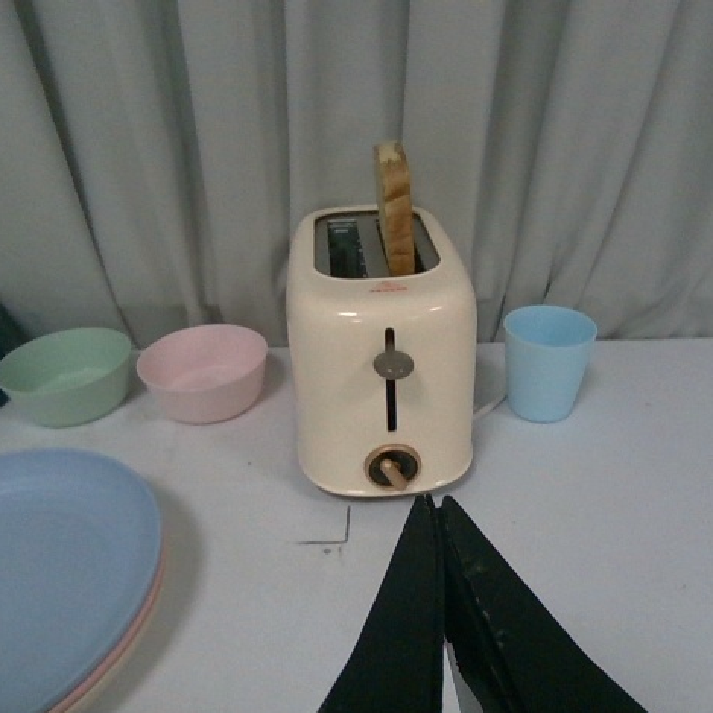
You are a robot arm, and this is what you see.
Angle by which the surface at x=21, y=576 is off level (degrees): 3
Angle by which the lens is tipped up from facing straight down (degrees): 60
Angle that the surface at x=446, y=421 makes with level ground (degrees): 89
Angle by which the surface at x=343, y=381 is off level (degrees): 88
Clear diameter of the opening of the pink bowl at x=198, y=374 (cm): 11.6
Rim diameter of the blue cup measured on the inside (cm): 7.0
